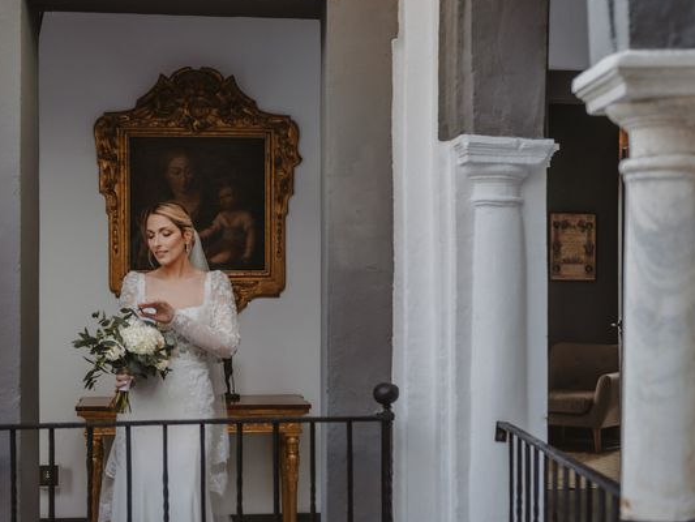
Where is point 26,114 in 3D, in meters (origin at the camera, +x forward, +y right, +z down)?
(4.59, -1.19, -0.54)

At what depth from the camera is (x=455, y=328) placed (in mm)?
4481

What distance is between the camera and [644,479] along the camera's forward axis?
2876 millimetres

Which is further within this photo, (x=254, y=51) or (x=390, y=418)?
(x=254, y=51)

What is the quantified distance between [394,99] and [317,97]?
2.10 metres

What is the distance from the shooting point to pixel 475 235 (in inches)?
176

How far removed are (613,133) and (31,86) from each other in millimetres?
7435

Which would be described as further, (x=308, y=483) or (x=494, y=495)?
(x=308, y=483)

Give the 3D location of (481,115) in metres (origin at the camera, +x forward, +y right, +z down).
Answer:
(4.39, 0.48, -0.52)

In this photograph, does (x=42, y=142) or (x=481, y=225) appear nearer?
(x=481, y=225)

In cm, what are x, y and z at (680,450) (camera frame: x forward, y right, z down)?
(283, 76, 43)

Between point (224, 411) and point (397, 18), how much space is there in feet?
6.09

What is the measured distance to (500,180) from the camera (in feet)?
14.5

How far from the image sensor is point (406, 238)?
15.3ft

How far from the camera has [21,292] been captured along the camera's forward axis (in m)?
4.49

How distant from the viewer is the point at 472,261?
4.49 metres

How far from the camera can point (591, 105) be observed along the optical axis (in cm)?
298

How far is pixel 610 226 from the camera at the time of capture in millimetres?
11246

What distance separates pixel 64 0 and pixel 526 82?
179cm

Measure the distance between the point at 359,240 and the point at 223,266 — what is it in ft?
7.15

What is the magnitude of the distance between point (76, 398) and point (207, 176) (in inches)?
54.1
